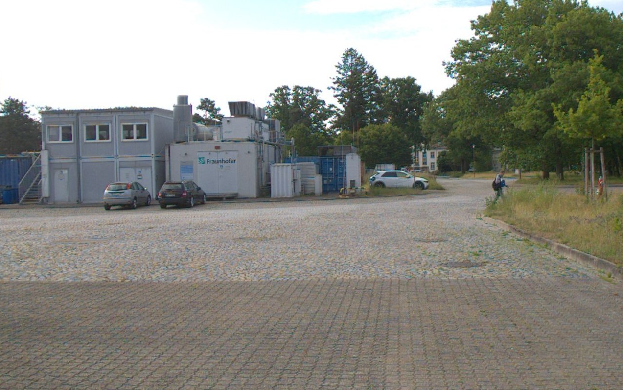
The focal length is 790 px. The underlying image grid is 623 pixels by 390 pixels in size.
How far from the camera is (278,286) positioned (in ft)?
35.3

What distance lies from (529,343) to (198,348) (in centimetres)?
295

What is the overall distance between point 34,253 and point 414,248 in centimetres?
777

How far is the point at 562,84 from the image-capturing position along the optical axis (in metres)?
59.5

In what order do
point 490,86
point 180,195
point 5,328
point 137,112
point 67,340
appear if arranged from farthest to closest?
1. point 490,86
2. point 137,112
3. point 180,195
4. point 5,328
5. point 67,340

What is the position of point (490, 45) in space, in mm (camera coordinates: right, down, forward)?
(17416, -13875, 75924)

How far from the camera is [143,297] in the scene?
33.3 feet

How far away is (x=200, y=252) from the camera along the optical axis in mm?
16148

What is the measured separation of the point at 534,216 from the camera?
2240 centimetres

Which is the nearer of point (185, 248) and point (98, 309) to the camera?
point (98, 309)

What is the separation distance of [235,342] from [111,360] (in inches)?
44.0

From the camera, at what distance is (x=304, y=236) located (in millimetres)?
20350

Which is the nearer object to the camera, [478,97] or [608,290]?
[608,290]

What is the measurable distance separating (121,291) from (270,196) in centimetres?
4321

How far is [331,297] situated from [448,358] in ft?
11.2

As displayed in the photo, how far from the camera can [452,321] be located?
800cm

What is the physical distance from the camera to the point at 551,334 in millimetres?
7167

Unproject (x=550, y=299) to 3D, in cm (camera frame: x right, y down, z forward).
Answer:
(276, 115, 901)

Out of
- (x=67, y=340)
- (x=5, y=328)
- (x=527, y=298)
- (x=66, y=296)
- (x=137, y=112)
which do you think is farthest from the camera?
(x=137, y=112)

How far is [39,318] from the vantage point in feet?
29.0

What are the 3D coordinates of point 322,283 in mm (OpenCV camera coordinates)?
(151, 1148, 10859)

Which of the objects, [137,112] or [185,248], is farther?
[137,112]

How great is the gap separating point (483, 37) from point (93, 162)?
39382 millimetres
